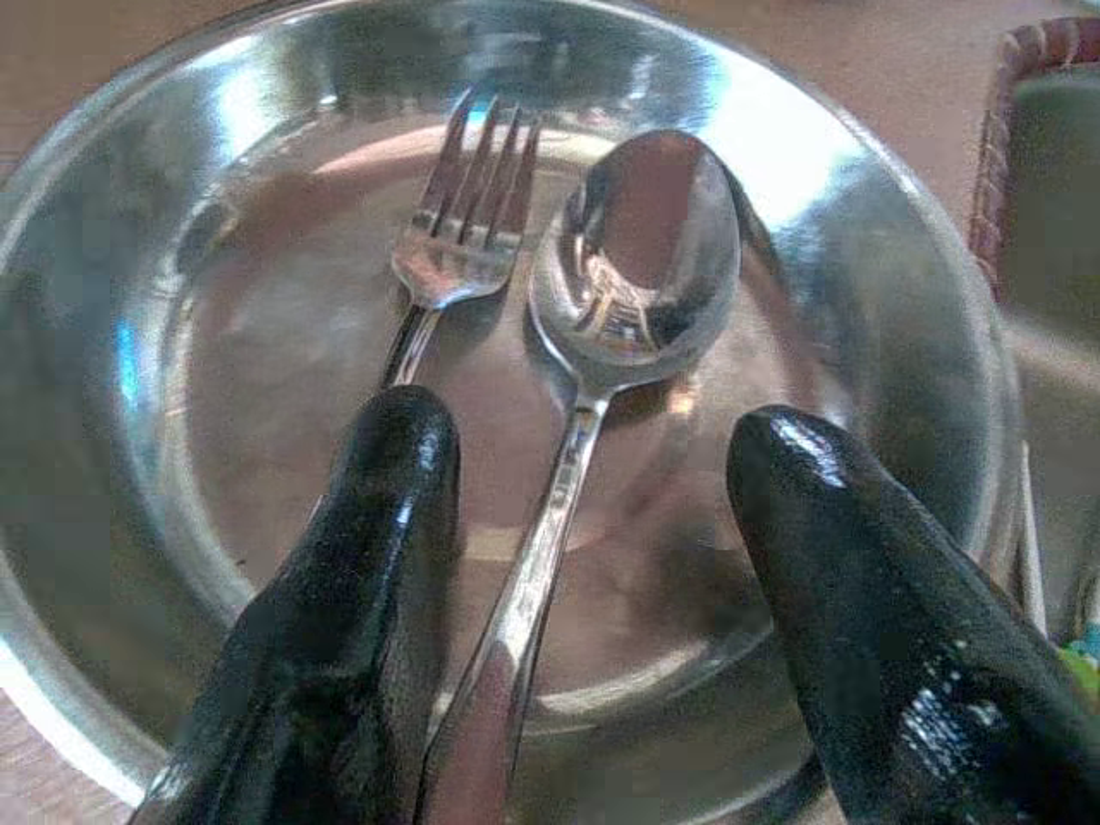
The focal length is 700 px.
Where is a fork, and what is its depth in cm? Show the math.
Position in the image: (456, 250)
Opposite edges: (406, 228), (511, 272)
Size in the image = sqrt((511 - 406)^2 + (272 - 228)^2) = 114 px
Actual size ≈ 2.4 cm
Depth = focal length * actual size / size in the image = 700 * 2.4 / 114 = 14.7 cm
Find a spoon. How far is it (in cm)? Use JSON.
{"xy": [640, 253], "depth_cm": 13.2}
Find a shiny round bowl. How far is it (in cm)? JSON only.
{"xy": [203, 301], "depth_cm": 13.4}
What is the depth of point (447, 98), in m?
0.158
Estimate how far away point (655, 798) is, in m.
0.086
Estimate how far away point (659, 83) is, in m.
0.156
